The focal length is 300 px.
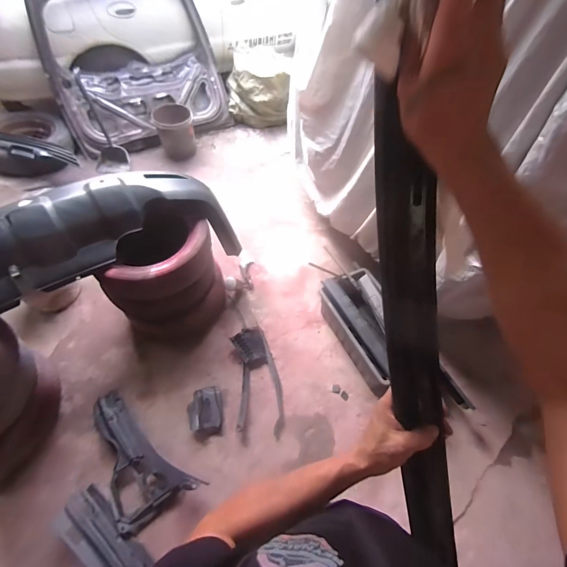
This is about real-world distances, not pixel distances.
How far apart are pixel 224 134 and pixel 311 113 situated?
135.3 centimetres

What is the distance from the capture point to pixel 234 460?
132.4 cm

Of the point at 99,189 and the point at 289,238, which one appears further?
the point at 289,238

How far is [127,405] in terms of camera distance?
141.2 cm

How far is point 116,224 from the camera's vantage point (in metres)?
1.232

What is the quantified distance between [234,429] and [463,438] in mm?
1082

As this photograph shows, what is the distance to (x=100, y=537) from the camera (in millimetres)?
1124

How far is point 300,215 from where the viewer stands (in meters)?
2.051

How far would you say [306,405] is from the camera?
1489mm

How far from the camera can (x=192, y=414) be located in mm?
1388

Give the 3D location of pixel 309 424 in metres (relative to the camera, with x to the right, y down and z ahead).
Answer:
(0.126, 0.676, 1.453)

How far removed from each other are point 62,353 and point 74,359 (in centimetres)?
6.8

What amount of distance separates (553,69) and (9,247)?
68.44 inches

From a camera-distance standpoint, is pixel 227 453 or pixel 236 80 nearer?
pixel 227 453

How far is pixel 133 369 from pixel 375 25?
1.596 meters

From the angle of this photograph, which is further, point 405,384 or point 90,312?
point 90,312

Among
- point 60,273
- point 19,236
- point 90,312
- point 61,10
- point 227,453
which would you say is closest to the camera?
point 19,236

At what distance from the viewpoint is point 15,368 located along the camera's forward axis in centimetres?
118.4

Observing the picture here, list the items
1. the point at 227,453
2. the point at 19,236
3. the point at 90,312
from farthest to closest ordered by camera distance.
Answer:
1. the point at 90,312
2. the point at 227,453
3. the point at 19,236

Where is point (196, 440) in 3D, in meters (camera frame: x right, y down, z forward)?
(-0.392, 0.706, 1.360)

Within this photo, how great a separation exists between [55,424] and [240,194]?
1.739 meters

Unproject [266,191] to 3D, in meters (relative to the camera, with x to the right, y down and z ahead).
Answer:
(-0.124, -0.687, 2.247)

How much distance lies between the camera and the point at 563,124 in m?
0.758
